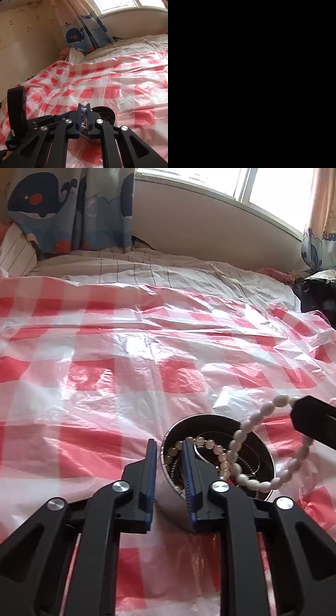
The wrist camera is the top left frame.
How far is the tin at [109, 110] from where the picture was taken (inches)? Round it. approx. 8 inches
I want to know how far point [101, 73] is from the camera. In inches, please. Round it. approx. 17 inches
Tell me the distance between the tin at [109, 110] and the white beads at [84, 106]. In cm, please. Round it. approx. 10 centimeters
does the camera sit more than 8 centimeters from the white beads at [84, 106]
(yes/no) yes
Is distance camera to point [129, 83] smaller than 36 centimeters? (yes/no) yes
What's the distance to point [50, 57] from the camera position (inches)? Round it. approx. 42 inches
